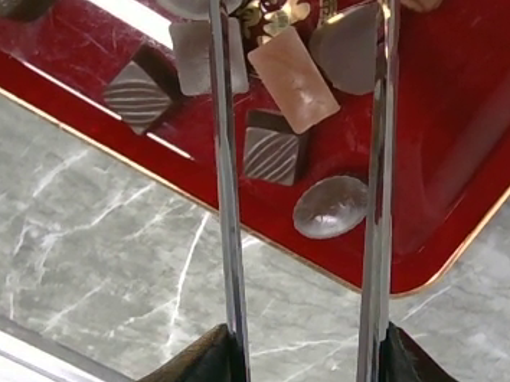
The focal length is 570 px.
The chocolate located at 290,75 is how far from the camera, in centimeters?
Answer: ~21.6 cm
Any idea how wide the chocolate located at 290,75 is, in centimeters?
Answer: ~2.0 cm
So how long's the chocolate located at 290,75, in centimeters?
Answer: ~3.5 cm
